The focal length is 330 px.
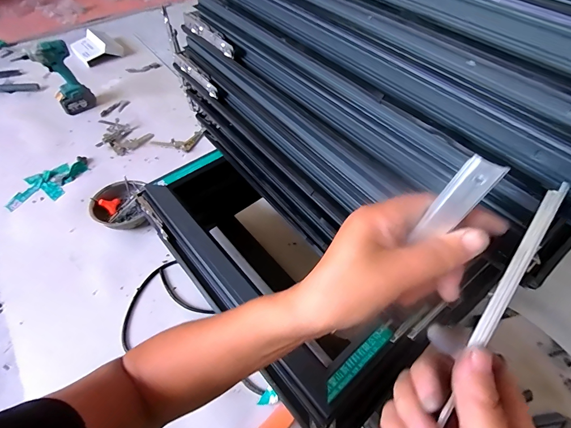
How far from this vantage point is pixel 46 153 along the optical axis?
1.216m

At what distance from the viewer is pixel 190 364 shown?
0.919 feet

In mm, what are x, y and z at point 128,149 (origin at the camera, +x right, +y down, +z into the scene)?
(-563, -233, 1167)

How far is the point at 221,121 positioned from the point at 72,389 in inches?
17.46

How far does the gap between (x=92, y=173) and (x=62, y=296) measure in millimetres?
435

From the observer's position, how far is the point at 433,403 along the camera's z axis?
0.194 meters

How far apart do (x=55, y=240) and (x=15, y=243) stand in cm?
10.6

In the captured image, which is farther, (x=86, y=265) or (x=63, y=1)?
(x=63, y=1)

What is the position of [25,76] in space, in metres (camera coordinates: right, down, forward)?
(-1.193, -0.629, 1.458)

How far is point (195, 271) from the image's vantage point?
668mm

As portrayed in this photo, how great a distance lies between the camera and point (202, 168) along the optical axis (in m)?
0.717

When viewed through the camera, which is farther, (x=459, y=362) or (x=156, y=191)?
(x=156, y=191)

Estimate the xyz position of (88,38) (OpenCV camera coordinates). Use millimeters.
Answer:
(-944, -844, 1532)

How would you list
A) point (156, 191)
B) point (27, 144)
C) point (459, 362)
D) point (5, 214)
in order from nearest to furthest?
1. point (459, 362)
2. point (156, 191)
3. point (5, 214)
4. point (27, 144)

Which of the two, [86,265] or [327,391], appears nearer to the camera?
[327,391]

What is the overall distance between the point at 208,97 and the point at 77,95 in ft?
3.466

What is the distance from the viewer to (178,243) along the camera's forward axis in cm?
66.6

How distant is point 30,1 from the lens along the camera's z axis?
1.901m

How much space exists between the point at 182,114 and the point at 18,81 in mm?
858

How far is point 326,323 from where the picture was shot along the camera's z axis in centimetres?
22.3

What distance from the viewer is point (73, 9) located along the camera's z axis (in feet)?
5.914

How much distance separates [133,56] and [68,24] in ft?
2.048

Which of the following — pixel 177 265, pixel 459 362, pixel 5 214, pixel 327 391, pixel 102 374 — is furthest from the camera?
pixel 5 214
